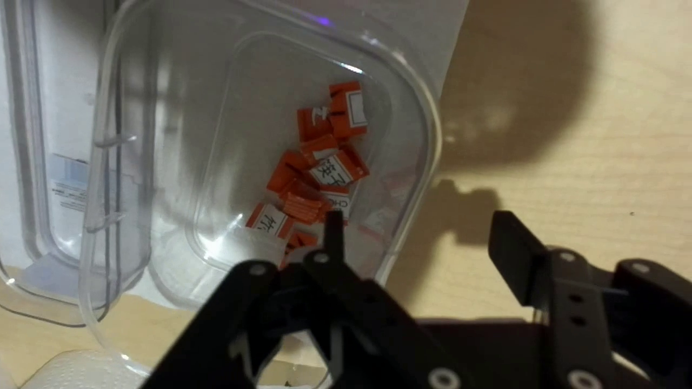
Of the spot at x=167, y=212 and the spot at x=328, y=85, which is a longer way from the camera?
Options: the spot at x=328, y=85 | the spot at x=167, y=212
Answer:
the spot at x=167, y=212
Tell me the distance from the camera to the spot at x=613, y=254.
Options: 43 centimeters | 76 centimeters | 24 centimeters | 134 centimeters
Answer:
24 centimeters
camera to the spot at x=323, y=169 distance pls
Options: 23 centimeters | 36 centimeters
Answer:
23 centimeters
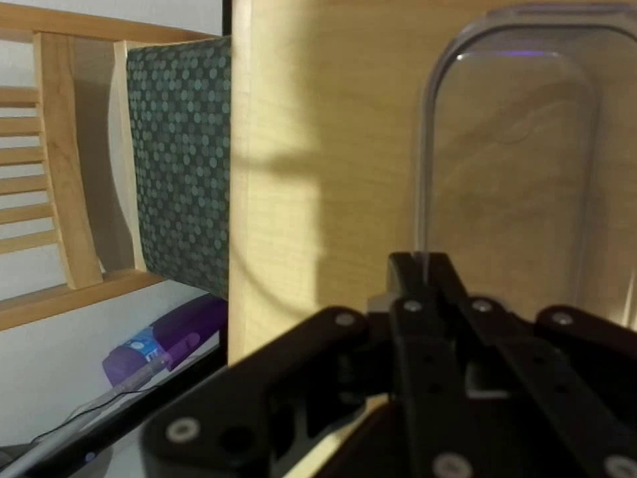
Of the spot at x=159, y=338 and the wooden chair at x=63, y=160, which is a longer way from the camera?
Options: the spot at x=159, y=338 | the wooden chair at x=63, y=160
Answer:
the spot at x=159, y=338
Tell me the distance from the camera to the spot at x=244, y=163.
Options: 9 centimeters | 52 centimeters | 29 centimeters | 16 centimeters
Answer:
29 centimeters
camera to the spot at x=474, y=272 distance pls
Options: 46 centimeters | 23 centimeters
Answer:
23 centimeters
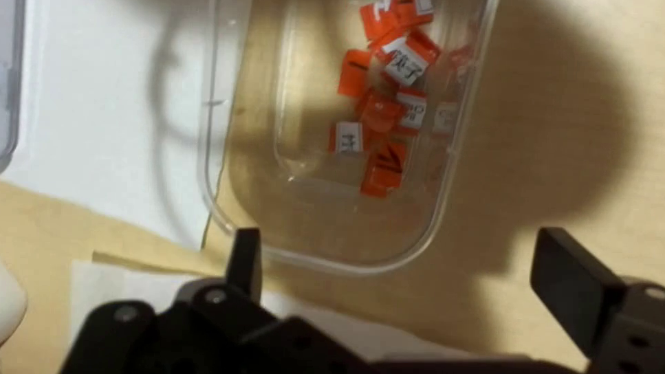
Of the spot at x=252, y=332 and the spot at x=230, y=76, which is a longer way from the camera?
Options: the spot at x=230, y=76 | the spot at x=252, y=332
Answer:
the spot at x=230, y=76
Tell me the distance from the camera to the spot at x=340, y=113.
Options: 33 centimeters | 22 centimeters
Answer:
33 centimeters
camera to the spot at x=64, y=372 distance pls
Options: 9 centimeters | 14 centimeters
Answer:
9 centimeters
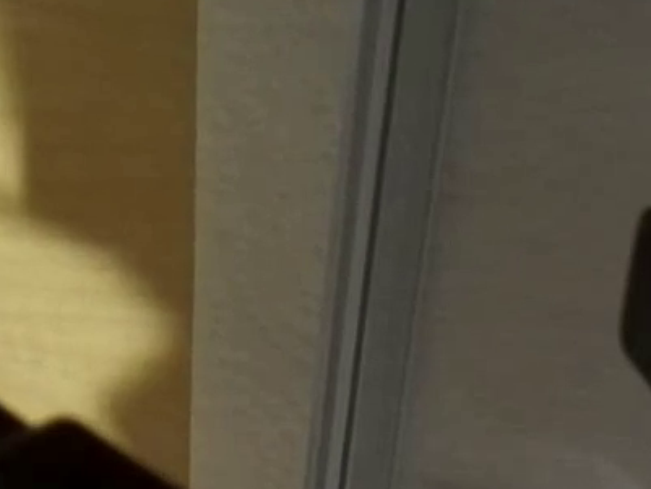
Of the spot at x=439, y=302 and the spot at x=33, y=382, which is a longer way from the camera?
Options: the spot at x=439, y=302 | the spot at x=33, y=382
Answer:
the spot at x=33, y=382
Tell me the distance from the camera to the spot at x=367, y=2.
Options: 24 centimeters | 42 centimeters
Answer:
24 centimeters
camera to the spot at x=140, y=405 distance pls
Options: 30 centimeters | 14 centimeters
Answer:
30 centimeters
